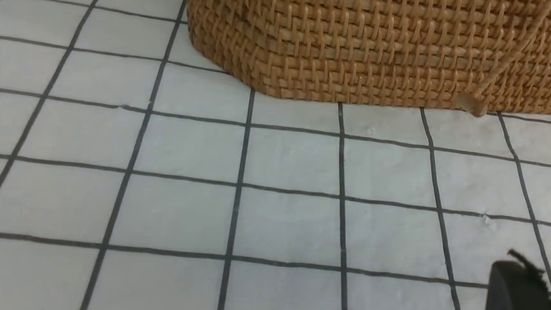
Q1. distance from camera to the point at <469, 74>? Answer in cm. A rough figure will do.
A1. The point at <469, 74> is at a depth of 30 cm.

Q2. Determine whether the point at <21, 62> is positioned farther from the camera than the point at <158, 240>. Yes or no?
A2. yes

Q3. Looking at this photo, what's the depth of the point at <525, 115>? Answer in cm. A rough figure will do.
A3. The scene depth at the point at <525, 115> is 33 cm.

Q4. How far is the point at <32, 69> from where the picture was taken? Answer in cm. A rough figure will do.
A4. The scene depth at the point at <32, 69> is 29 cm.

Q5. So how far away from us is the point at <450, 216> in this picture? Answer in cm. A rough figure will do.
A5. Measured from the camera, the point at <450, 216> is 26 cm away.

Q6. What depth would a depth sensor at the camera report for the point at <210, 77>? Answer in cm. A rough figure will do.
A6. The camera's distance to the point at <210, 77> comes out to 31 cm.

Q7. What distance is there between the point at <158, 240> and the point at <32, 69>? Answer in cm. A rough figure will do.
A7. The distance from the point at <158, 240> to the point at <32, 69> is 12 cm.

